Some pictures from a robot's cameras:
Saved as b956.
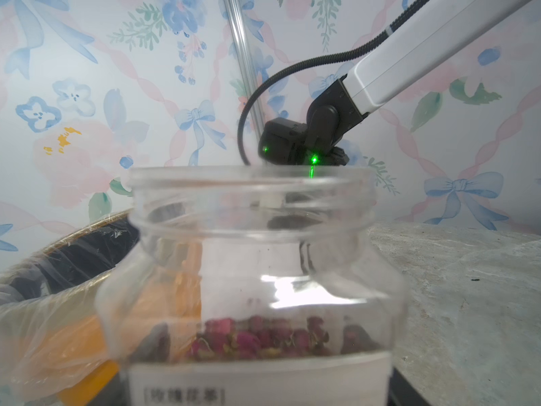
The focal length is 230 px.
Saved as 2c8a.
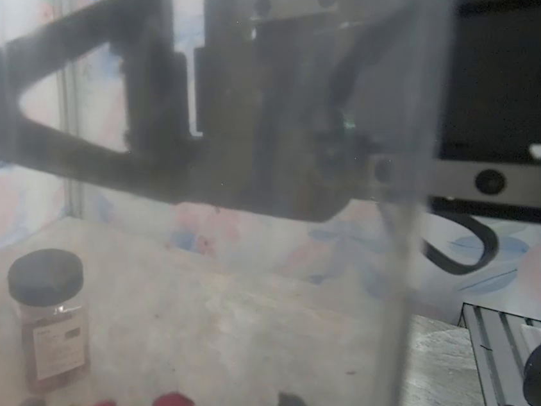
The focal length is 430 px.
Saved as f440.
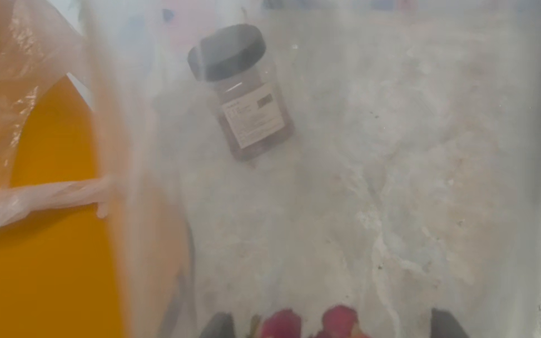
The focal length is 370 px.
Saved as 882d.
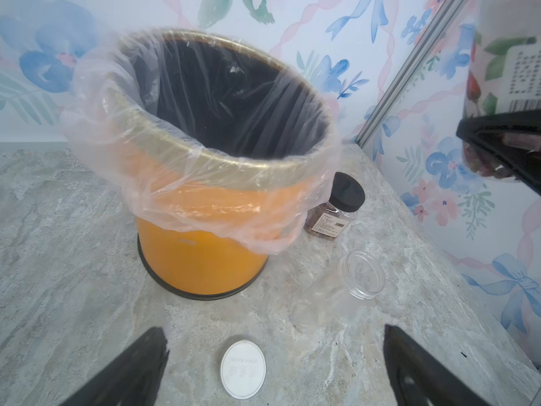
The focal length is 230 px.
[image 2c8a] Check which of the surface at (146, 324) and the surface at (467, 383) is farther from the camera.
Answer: surface at (467, 383)
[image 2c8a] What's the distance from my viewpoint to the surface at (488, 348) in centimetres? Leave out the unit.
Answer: 63.9
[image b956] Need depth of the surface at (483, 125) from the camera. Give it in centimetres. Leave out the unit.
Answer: 51.6
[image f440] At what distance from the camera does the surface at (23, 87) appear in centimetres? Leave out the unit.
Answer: 22.1
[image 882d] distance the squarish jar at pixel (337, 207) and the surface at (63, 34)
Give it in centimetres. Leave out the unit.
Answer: 51.7
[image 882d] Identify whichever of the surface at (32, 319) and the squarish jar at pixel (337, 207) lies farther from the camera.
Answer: squarish jar at pixel (337, 207)
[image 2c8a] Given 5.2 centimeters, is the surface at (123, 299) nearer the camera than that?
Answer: nope
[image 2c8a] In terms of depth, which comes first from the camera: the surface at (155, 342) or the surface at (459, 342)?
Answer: surface at (155, 342)
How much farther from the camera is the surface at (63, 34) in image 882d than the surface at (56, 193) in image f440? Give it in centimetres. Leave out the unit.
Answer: 13.2
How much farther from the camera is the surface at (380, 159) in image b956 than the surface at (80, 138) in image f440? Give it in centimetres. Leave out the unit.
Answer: 41.2
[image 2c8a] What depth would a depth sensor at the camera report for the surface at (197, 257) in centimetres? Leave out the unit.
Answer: 10.7
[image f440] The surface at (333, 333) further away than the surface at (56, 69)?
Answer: nope
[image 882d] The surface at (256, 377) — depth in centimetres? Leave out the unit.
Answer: 31.3
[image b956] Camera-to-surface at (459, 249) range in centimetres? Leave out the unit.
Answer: 49.5
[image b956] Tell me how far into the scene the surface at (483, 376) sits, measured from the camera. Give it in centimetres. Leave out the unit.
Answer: 29.8
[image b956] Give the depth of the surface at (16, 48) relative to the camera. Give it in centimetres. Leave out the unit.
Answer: 39.7
